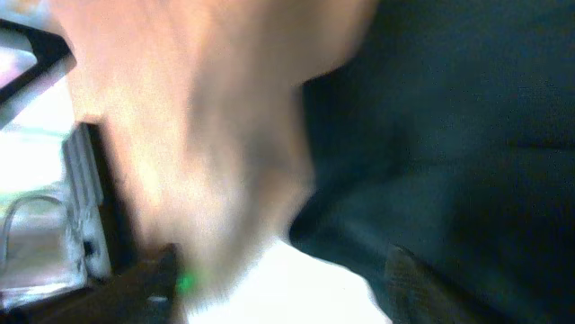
lateral delta fingertips to the dark cloth at (x=440, y=117)
(Unit: inches) No need to be exact. Digits only. Positive means right. -> +3
Is the dark cloth at (x=440, y=117) beyond where the jaws end up after a 7.1 in advance along their pointing direction? (Y/N) -> N.
